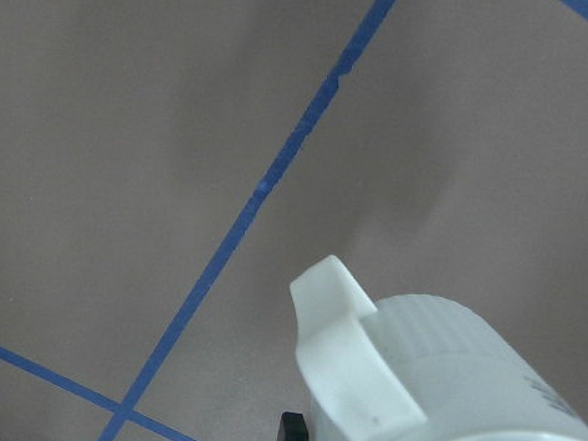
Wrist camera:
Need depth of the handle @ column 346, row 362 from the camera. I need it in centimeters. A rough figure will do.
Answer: approx. 15 centimetres
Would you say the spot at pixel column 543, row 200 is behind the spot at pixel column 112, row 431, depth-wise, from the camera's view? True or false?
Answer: false
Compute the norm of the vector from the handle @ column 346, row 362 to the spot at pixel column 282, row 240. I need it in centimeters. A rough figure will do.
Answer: approx. 23 centimetres
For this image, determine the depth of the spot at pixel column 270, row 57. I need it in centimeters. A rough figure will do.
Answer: approx. 34 centimetres
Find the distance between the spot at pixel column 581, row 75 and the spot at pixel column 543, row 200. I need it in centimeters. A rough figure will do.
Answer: approx. 8 centimetres
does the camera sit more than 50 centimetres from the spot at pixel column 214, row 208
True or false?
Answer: false
